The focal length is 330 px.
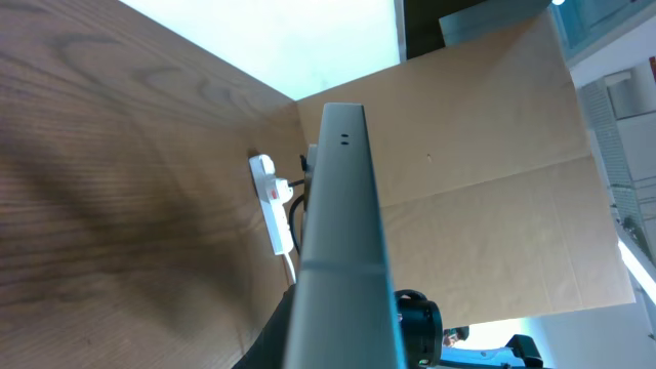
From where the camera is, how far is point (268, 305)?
1.955 ft

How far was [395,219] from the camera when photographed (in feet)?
3.323

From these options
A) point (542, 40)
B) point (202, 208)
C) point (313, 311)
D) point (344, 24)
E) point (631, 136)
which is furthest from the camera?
point (631, 136)

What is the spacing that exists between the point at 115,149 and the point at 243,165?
288 millimetres

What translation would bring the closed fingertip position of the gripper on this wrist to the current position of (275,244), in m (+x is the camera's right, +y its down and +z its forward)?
(-0.111, 0.086, 0.574)

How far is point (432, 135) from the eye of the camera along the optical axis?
0.973m

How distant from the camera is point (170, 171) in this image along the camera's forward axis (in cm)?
44.6

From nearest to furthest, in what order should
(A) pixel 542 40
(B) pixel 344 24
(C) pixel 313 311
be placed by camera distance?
(C) pixel 313 311
(B) pixel 344 24
(A) pixel 542 40

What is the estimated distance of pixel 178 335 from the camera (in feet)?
1.272

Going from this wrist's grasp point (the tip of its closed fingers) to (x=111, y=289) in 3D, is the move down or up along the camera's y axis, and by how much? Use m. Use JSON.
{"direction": "down", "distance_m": 0.069}

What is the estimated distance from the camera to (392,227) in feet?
3.333

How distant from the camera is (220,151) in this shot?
58.3 centimetres

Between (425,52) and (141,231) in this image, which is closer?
(141,231)

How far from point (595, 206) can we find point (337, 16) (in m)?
0.818

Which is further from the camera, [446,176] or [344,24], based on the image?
[446,176]

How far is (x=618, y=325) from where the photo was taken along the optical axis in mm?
2920

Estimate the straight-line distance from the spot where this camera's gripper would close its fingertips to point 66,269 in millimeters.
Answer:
302

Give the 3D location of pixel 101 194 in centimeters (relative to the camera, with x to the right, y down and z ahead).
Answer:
(-23.5, 1.0, 33.9)

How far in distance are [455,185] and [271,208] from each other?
56.6 centimetres

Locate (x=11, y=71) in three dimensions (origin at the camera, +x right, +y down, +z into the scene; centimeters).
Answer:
(-27.8, -9.9, 28.7)

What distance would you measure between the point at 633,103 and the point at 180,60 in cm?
337.0

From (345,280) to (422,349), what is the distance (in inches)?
9.94

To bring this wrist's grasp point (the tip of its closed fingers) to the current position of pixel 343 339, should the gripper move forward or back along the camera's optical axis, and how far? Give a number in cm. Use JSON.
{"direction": "back", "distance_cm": 3.9}

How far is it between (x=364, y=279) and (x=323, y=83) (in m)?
0.983

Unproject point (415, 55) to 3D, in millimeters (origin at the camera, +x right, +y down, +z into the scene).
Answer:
(250, -380, 978)

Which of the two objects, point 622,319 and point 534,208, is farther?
point 622,319

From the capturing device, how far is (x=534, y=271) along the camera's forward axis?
0.919m
